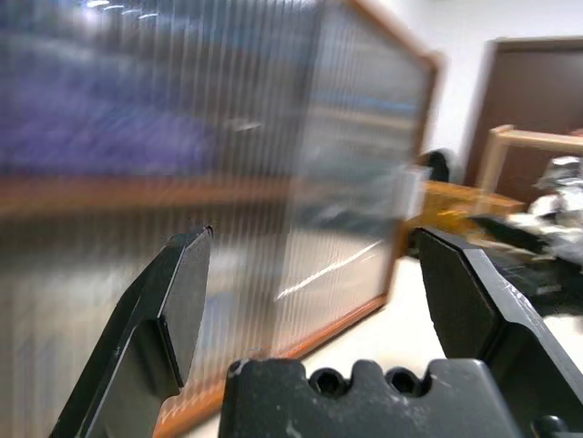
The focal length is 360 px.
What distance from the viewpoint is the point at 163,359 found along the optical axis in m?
0.072

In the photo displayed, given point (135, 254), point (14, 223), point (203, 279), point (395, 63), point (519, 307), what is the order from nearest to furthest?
point (519, 307)
point (203, 279)
point (14, 223)
point (135, 254)
point (395, 63)

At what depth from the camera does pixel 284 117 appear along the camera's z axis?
0.832ft

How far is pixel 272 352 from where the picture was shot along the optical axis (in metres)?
0.308

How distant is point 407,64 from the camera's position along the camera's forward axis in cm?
37.8

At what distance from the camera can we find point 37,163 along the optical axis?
0.464 ft

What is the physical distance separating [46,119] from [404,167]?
1.230 ft

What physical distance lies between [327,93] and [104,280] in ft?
0.696

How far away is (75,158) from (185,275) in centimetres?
10.5

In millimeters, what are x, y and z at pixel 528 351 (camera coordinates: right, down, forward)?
(45, 25, 66)

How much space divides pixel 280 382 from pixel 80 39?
158 mm

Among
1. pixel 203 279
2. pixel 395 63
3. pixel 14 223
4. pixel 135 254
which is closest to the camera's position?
pixel 203 279

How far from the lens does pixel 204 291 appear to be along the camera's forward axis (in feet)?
0.332

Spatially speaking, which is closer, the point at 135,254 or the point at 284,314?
the point at 135,254

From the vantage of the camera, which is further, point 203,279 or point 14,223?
point 14,223

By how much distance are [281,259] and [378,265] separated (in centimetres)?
18.8

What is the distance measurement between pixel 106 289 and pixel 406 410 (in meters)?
0.169

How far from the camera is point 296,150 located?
0.892 feet

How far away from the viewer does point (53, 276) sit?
15.8cm

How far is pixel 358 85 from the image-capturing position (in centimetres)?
31.9

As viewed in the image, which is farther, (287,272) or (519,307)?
(287,272)

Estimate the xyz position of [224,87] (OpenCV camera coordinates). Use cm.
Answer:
(-3.9, -7.8, 20.7)

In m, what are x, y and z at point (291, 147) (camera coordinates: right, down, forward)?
(0.000, -0.054, 0.266)
